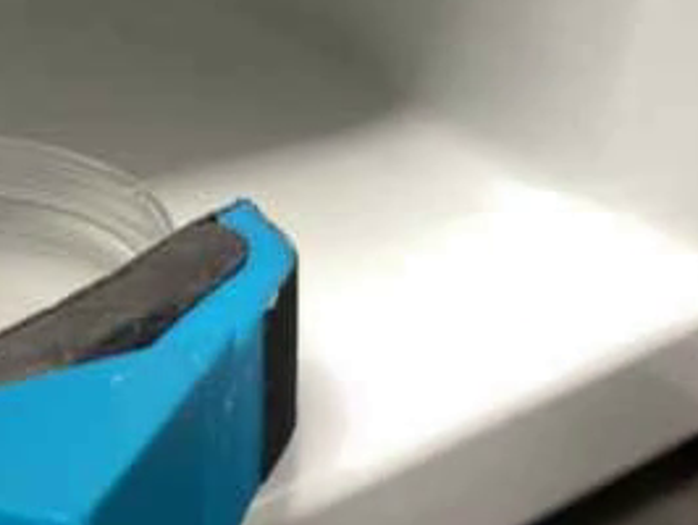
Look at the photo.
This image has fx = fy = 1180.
the point at <310, 229> depth (from camera):
27.4 centimetres
measured depth of the point at <418, 80>:
32.1 centimetres
distance camera to the point at <331, 371>:
22.4 centimetres
measured distance the point at <497, 90> to the point at <282, 185>:
5.9 centimetres
the point at <282, 185> observed depth:
29.4 centimetres
